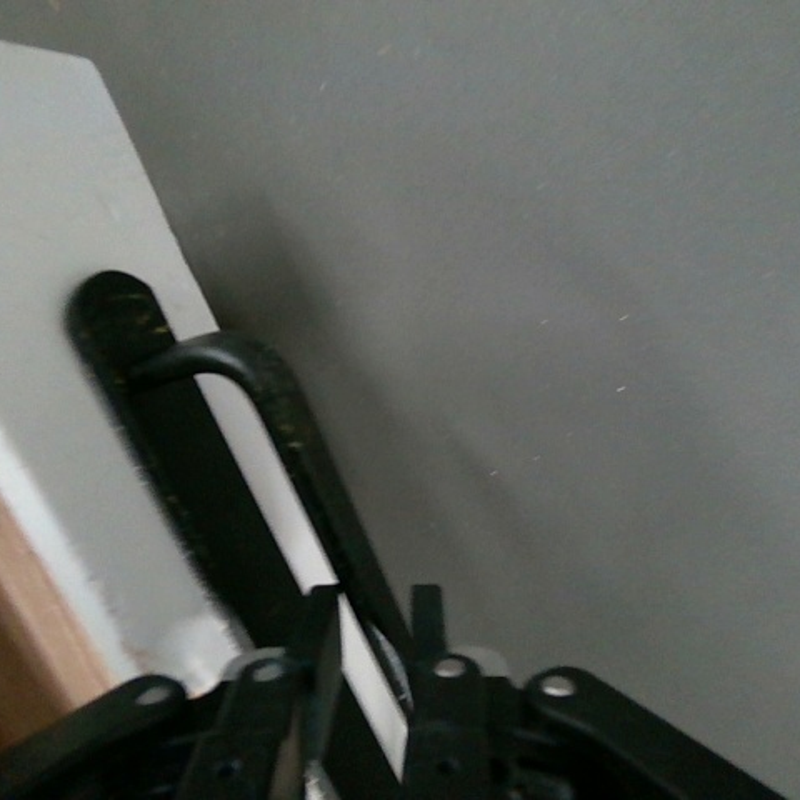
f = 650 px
Input: How far is the handle at (282, 450) from where the fingertips are (centimetres)? Digits only.
Output: 5.8
